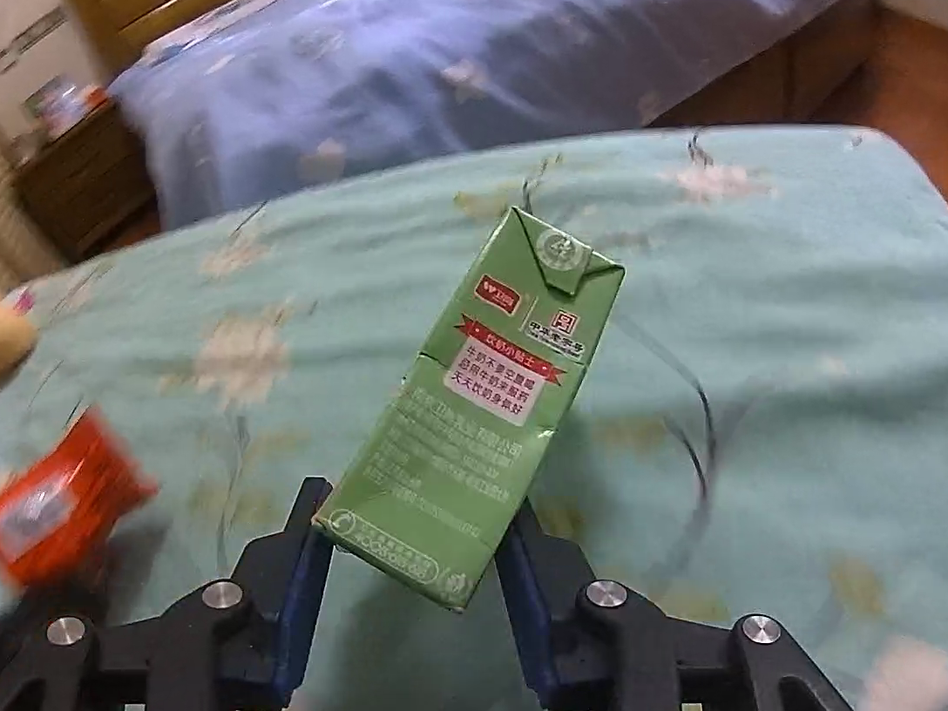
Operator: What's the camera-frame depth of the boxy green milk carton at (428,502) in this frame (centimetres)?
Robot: 9.2 centimetres.
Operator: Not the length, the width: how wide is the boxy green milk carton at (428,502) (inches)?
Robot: 1.1 inches.
